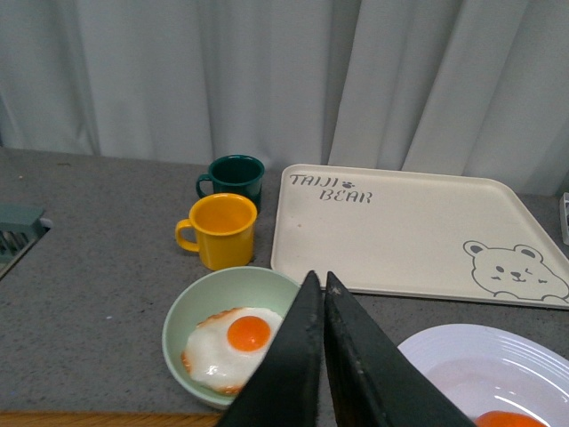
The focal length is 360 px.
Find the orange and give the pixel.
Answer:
(507, 420)

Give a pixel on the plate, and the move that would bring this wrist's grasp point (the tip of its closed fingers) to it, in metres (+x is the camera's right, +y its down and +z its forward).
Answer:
(524,351), offset (0.212, 0.104, 0.222)

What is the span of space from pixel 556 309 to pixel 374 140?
13.02 inches

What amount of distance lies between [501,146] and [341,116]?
0.26 m

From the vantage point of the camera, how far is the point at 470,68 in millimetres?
484

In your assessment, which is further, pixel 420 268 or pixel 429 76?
pixel 429 76

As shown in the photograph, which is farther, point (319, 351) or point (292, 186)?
point (292, 186)

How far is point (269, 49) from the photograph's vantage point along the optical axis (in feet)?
1.65

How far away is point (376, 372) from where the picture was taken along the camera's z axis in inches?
2.50

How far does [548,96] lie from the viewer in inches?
19.70

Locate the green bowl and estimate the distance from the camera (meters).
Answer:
(191, 307), 0.327 meters

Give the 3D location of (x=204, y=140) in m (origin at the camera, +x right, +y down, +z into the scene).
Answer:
(-0.135, -0.131, 0.598)

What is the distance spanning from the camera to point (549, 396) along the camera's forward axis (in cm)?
30.4

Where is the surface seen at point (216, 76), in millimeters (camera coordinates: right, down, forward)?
(-104, -219, 544)

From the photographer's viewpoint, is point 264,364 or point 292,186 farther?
point 292,186

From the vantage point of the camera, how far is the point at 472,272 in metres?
0.44

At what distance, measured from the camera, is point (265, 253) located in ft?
1.48

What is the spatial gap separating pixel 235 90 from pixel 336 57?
6.32 inches

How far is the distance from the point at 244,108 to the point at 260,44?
100mm

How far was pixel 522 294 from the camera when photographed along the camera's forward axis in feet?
1.37
